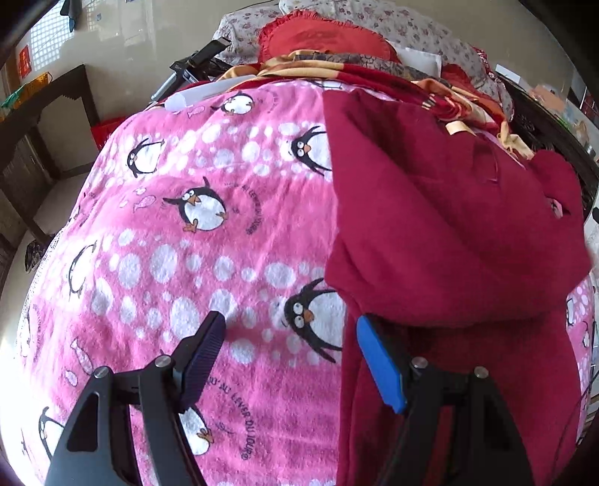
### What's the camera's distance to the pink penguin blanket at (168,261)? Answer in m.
0.128 metres.

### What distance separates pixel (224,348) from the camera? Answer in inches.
4.5 inches.

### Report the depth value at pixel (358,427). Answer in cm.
9.0 centimetres.

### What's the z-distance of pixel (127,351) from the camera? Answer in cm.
10.0 centimetres.

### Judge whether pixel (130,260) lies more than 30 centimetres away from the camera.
No.

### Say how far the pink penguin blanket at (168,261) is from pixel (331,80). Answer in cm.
27.4 centimetres.

